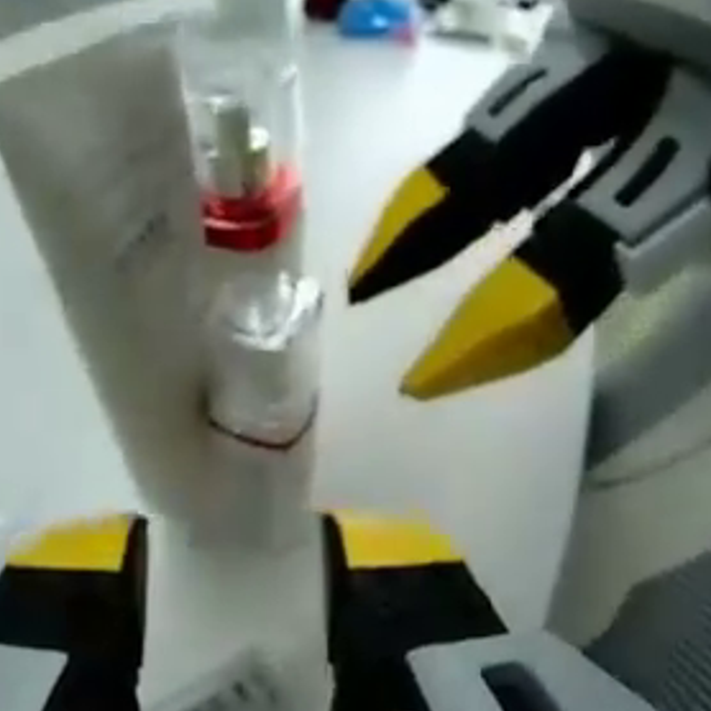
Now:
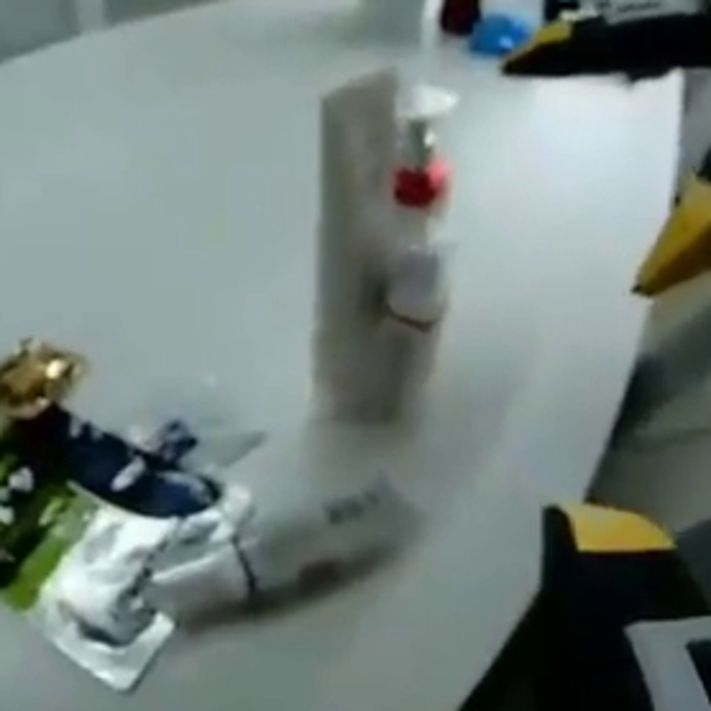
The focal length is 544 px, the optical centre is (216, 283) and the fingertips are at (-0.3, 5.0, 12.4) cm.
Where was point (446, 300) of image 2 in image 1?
[312, 392]
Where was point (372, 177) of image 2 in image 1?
[146, 219]
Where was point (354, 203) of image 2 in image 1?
[113, 261]
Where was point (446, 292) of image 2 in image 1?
[310, 380]
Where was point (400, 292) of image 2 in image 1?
[237, 394]
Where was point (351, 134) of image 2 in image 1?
[62, 142]
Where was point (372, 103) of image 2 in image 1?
[116, 84]
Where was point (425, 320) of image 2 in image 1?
[285, 440]
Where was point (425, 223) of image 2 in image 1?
[269, 280]
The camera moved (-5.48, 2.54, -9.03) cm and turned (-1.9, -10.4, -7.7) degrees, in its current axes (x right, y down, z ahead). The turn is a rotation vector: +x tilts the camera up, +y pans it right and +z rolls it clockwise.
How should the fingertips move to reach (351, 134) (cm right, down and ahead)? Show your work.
Same point in image 1: (62, 142)
Lens distortion: small
Without the rotation = (62, 142) rotated by (1.9, 10.4, 7.7) degrees = (184, 115)
Disparity in x = 184 − 351 = -167 px
Pixels from centre = 184 − 216 = -32 px
Depth = (focal length × move right − pixels from centre × move ahead) ÷ disparity = (544 × (-5.48) − (-32) × (-9.03)) ÷ (-167) = (-2981.12 − 288.96) ÷ (-167) = -3270.08 ÷ (-167) = 19.6 cm
Right of the camera ≈ 5.1 cm
Down from the camera ≈ -5.7 cm
Offset = (right, down, depth) − fingertips = (5.1, -5.7, 19.6) − (-0.3, 5.0, 12.4) = (5.4, -10.7, 7.2) cm
Between the fingers? no
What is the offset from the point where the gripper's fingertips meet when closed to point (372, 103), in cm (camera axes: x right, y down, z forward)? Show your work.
Same point in image 1: (116, 84)
Lens distortion: too large to triangulate
Depth ≈ 19.7 cm
Right of the camera ≈ 6.0 cm
Down from the camera ≈ -7.0 cm
Offset = (right, down, depth) − fingertips = (6.0, -7.0, 19.7) − (-0.3, 5.0, 12.4) = (6.3, -12.0, 7.3) cm
Between the fingers? no
